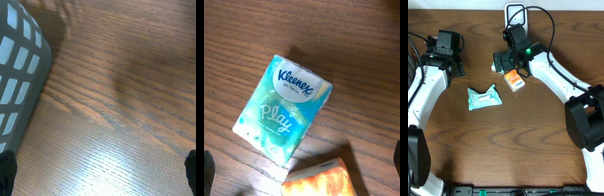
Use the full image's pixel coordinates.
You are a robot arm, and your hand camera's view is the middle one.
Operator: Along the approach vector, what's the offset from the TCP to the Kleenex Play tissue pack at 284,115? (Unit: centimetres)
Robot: 4.4 centimetres
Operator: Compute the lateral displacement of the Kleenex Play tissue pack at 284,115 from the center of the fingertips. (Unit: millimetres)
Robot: left 11 millimetres
